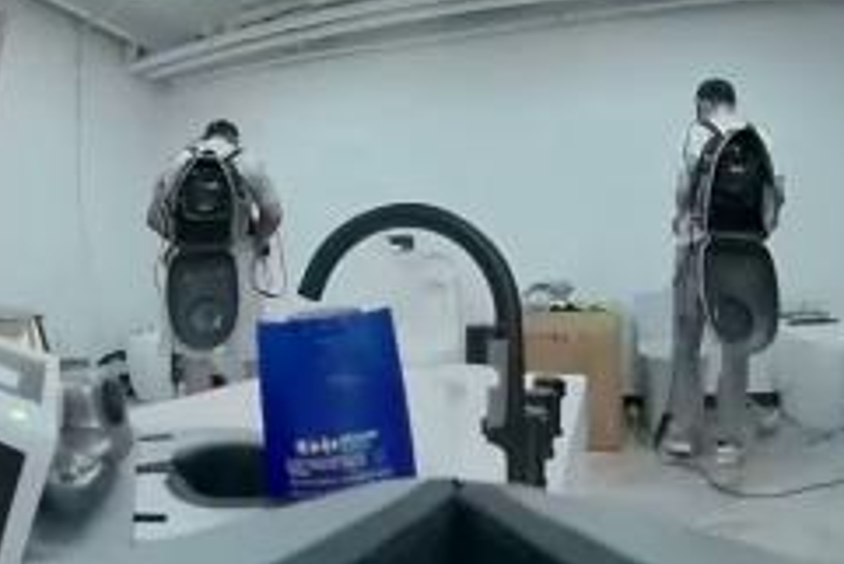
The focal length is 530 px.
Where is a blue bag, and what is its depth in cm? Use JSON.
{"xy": [334, 397], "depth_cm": 17.3}
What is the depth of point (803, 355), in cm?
237.6
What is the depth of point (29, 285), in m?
2.876
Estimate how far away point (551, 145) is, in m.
3.217
